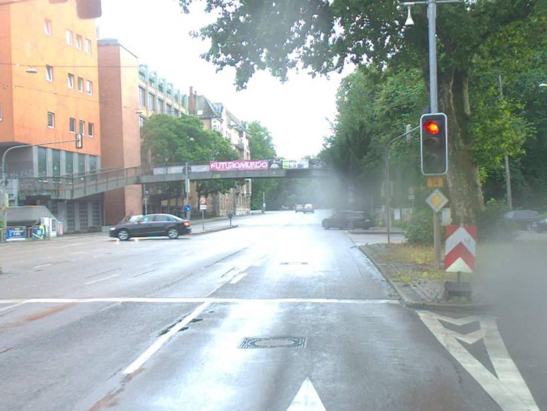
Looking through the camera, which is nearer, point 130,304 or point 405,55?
point 130,304

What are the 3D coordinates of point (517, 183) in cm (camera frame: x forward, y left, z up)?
(6458, -1987, 170)

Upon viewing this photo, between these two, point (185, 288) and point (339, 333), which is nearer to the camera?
point (339, 333)

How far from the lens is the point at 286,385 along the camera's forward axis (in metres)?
7.04

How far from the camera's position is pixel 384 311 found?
488 inches

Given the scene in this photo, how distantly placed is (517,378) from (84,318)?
650 centimetres

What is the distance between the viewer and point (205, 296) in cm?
1453

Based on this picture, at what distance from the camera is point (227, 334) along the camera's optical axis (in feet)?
32.6

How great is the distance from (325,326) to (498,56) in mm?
24140

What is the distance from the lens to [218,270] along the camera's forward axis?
70.1ft

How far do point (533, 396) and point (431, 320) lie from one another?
4646 mm

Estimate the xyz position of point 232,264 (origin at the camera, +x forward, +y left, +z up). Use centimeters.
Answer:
(2320, 116, -162)

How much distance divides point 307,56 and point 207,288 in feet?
48.3

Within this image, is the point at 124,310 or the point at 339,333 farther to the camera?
the point at 124,310

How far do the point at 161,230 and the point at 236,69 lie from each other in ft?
70.0

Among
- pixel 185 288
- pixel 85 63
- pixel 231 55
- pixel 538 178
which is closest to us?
pixel 185 288

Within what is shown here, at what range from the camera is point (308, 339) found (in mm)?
9542

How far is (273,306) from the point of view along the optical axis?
13.1m

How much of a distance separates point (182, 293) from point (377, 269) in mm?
6927

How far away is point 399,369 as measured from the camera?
8.00 meters

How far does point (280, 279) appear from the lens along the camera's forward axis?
59.1 ft

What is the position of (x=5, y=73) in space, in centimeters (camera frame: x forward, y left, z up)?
(6591, 2161, 1011)

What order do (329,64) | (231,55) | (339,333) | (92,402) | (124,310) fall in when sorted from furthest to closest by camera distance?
(329,64), (231,55), (124,310), (339,333), (92,402)
